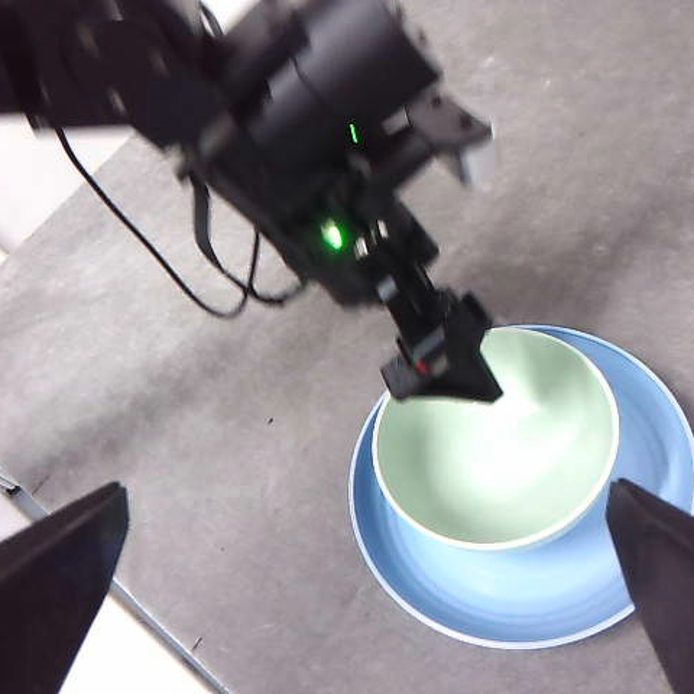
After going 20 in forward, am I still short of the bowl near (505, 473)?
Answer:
No
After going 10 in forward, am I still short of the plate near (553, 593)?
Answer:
No
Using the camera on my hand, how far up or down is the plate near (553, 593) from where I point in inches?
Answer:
Down 7.1 in
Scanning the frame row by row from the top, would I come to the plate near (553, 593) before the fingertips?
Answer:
No
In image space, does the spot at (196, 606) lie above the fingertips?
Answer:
No
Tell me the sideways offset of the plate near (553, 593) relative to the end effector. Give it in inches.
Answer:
Right 3.9 in
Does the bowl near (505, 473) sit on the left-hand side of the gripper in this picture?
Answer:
No
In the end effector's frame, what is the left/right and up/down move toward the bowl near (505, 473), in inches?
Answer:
Right 3.3 in, down 5.7 in
